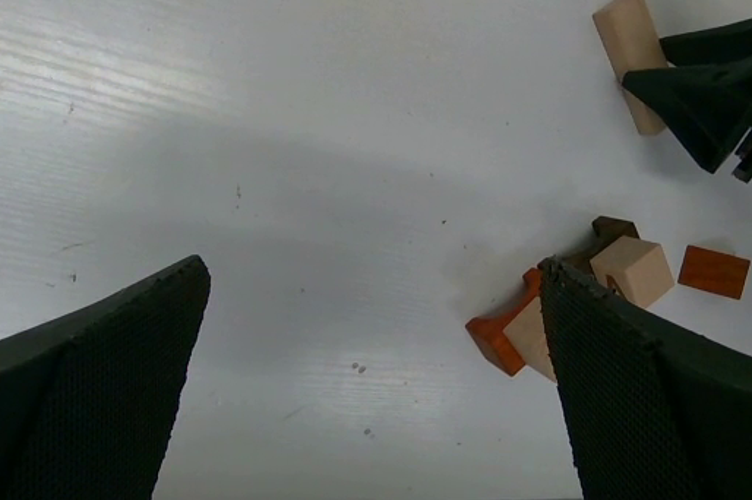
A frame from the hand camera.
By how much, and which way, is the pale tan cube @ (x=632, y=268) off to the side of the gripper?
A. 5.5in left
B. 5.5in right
B
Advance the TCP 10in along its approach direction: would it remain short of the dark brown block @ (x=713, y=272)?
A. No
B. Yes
A
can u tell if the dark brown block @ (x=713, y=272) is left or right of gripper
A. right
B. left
A
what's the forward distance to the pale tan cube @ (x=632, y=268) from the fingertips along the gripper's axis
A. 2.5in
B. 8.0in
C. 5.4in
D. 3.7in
D
